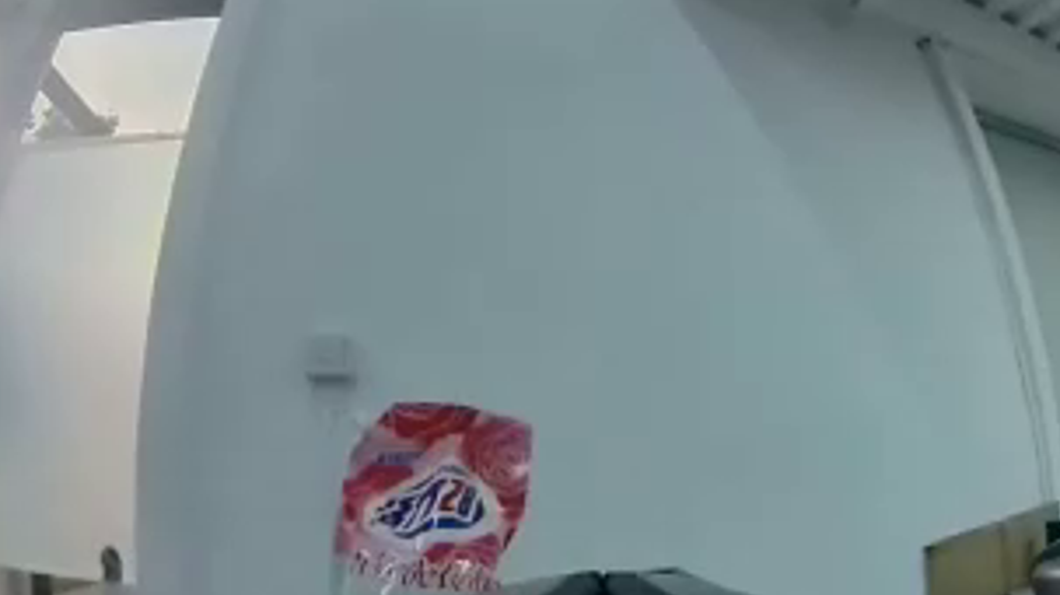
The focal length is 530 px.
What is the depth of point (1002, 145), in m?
2.20
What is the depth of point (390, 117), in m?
1.20
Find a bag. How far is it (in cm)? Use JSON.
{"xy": [432, 498], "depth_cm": 54.7}
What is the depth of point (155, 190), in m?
1.32
